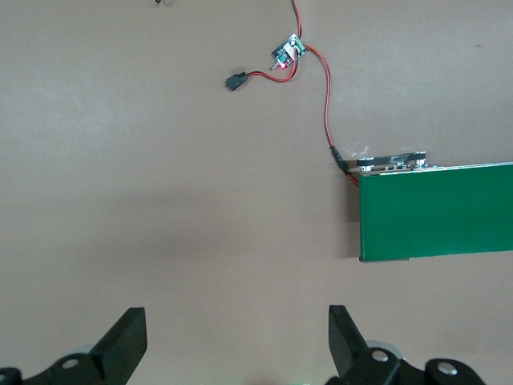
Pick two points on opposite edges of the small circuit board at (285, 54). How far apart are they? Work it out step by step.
True span: about 6.5 cm
Edges: (270, 68), (300, 42)
Span in the image = sqrt((300 - 270)^2 + (68 - 42)^2) = 40 px
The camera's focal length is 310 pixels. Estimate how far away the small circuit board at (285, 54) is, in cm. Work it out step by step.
Distance = focal length * true span / span in the image = 310 * 6.5 / 40 = 50.4 cm
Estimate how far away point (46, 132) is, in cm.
57.1
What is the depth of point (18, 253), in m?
0.62
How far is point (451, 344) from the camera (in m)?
0.64
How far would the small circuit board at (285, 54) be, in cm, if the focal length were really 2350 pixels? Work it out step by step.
Distance = focal length * true span / span in the image = 2350 * 6.5 / 40 = 381.9 cm
